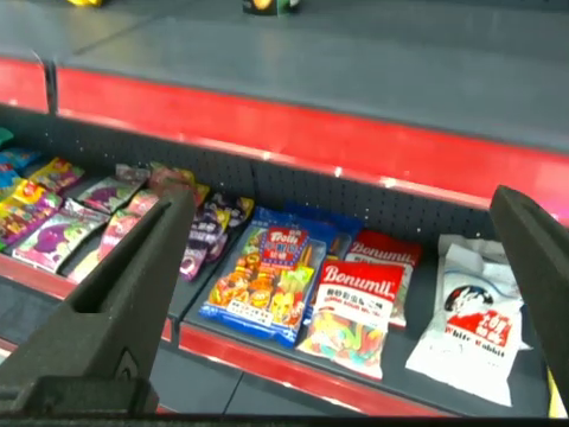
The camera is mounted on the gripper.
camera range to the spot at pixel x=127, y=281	86 millimeters.
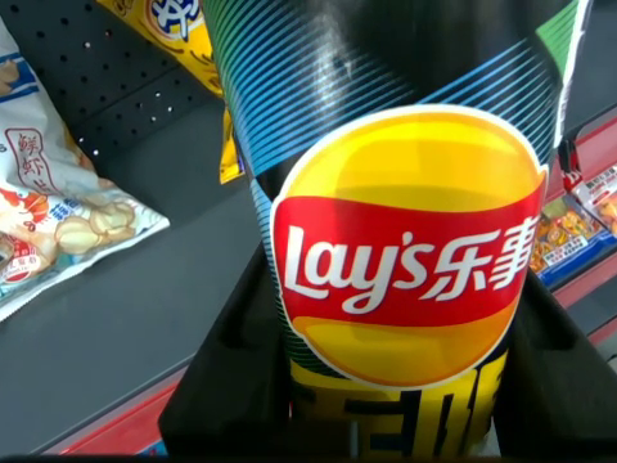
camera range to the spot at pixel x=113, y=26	412 millimeters.
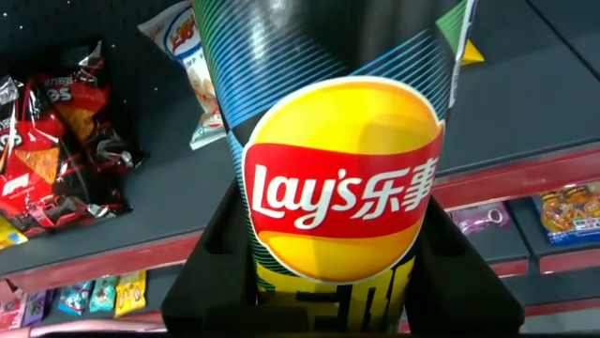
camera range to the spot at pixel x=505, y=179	296 millimeters.
